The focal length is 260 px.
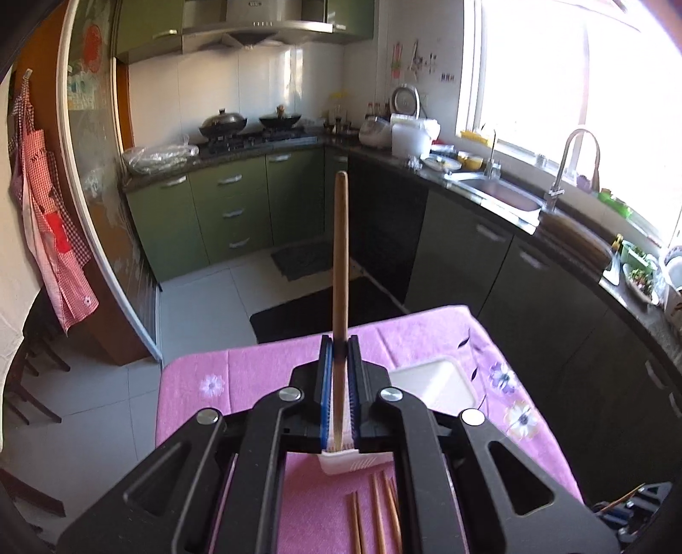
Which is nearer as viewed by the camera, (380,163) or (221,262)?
(380,163)

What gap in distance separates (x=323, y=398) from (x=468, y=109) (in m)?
1.749

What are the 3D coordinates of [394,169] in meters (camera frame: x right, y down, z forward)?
(0.258, -0.497, 1.093)

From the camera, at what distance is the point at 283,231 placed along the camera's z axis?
181.1 centimetres

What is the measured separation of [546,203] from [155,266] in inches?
87.12

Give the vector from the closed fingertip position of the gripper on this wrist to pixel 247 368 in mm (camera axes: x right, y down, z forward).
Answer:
(-145, 107, 256)

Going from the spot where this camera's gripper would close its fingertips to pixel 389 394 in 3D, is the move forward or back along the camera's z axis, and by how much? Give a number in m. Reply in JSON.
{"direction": "back", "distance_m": 0.053}

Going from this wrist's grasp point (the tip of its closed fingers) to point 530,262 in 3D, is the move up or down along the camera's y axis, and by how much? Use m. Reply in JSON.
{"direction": "up", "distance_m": 0.091}

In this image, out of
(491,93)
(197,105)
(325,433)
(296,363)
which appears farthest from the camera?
(197,105)

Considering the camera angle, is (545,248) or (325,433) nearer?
(325,433)

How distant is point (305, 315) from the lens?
145.9 centimetres

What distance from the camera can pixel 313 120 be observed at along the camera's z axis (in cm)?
185.6

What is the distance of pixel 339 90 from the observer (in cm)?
184.8

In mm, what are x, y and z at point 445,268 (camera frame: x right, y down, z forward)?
(453, -49, 1038)

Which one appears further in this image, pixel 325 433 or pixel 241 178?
pixel 241 178

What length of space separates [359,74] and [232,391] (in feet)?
7.334

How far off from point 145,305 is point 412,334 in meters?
1.411

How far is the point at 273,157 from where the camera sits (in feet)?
4.730

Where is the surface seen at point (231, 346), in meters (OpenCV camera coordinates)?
(-0.555, 0.349, 1.264)

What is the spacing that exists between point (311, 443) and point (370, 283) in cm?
159.5

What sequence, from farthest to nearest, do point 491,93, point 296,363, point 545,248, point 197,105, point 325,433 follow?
1. point 197,105
2. point 491,93
3. point 545,248
4. point 296,363
5. point 325,433

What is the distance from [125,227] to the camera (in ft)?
3.528

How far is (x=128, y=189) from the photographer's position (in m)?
1.058

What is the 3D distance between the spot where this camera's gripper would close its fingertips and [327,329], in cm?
127.7

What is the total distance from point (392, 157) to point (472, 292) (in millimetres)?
768

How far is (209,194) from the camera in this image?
1.370 m

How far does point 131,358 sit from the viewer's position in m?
1.057
